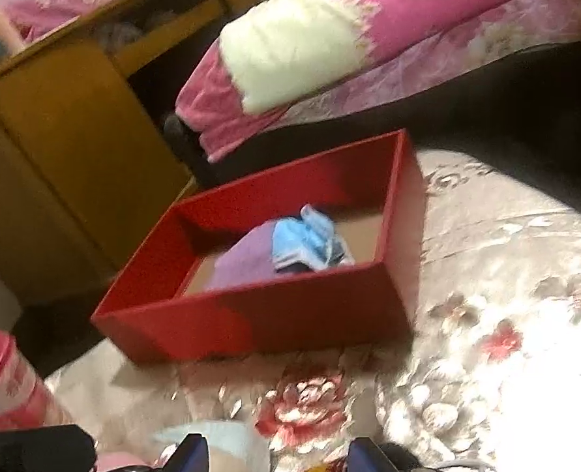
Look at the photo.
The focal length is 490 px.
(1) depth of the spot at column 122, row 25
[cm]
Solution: It's roughly 114.4 centimeters from the lens.
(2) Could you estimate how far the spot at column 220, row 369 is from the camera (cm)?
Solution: It's 38.5 centimeters away.
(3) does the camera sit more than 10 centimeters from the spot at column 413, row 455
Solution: yes
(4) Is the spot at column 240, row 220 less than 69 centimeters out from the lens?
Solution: yes
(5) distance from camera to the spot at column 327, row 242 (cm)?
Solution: 40.5 centimeters, roughly.
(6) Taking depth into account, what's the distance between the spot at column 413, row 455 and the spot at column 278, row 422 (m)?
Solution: The distance is about 0.110 meters.
